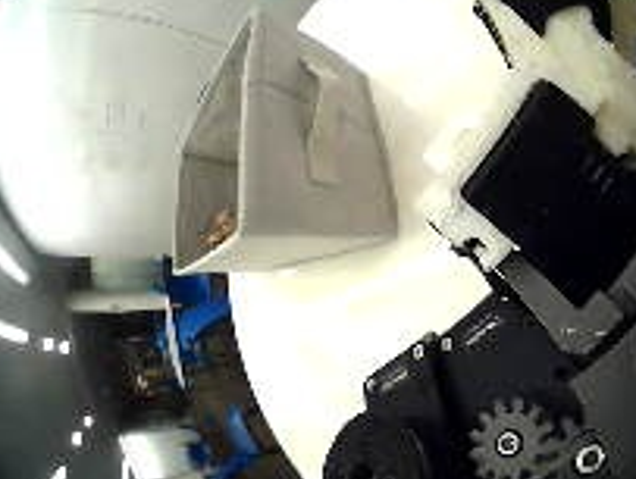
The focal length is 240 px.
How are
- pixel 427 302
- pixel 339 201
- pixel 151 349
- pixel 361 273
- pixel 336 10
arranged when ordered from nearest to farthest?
pixel 339 201, pixel 427 302, pixel 361 273, pixel 336 10, pixel 151 349

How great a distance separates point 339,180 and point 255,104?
0.275 ft

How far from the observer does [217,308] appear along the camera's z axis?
112.7 cm

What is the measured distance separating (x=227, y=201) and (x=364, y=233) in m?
0.338

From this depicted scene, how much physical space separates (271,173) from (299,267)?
0.240 meters

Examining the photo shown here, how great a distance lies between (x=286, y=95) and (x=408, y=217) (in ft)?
0.513

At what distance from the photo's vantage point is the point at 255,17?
0.509 feet

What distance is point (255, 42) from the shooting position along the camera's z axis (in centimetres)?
14.9

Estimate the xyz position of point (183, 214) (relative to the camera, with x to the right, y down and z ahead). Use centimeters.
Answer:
(-23.8, -4.1, 38.7)

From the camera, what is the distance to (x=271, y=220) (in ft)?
0.445

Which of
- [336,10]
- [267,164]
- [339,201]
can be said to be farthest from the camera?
[336,10]

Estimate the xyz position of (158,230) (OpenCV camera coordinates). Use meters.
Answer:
(-2.299, -0.102, 3.058)

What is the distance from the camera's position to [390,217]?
219 millimetres

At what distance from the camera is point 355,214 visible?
186mm

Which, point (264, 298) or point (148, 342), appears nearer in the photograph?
point (264, 298)

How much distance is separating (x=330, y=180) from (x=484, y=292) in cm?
15.4

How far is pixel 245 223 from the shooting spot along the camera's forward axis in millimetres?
125

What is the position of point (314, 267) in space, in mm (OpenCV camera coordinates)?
(-5, 40, 335)

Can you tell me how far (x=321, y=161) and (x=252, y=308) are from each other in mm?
416

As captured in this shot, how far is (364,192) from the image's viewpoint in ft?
0.656

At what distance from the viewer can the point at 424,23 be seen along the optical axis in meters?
0.188

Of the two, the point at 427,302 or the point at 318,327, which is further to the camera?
the point at 318,327
